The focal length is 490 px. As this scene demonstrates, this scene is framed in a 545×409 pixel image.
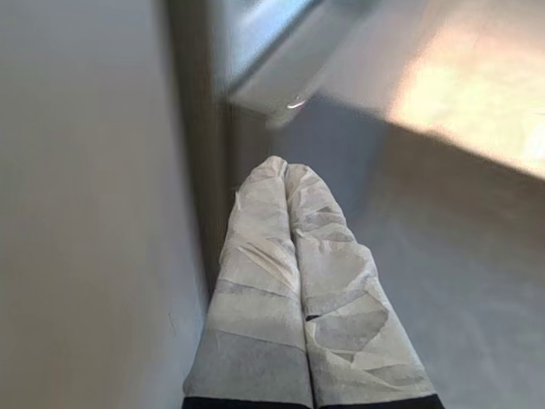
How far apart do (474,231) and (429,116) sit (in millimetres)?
413

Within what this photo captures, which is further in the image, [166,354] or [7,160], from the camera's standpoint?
[166,354]

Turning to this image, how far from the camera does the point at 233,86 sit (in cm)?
44.6

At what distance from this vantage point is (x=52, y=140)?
0.304 meters

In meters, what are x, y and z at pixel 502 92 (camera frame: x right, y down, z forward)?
(0.729, -0.356, 1.595)

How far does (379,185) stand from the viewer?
135.0cm

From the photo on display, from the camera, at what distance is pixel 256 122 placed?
1.451ft

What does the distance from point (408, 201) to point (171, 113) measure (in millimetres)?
1013

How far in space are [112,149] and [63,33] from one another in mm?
109

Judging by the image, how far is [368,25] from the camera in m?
0.537

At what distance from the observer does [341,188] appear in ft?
2.814

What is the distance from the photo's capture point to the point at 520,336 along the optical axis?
1.130m

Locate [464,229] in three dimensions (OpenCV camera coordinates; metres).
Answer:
(0.497, 0.065, 1.295)

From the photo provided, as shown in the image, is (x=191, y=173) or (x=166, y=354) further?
(x=166, y=354)

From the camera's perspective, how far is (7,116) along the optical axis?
263 millimetres

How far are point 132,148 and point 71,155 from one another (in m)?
0.068

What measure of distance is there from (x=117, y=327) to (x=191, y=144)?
20.8 centimetres

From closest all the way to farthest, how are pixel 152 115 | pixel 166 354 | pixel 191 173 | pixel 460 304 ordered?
1. pixel 152 115
2. pixel 191 173
3. pixel 166 354
4. pixel 460 304

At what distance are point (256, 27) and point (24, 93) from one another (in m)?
0.244

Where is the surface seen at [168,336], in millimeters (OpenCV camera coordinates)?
(-142, 180, 652)

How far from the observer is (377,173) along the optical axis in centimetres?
137.7

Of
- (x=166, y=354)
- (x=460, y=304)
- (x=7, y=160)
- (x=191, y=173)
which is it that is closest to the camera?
(x=7, y=160)

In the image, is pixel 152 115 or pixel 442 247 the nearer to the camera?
pixel 152 115
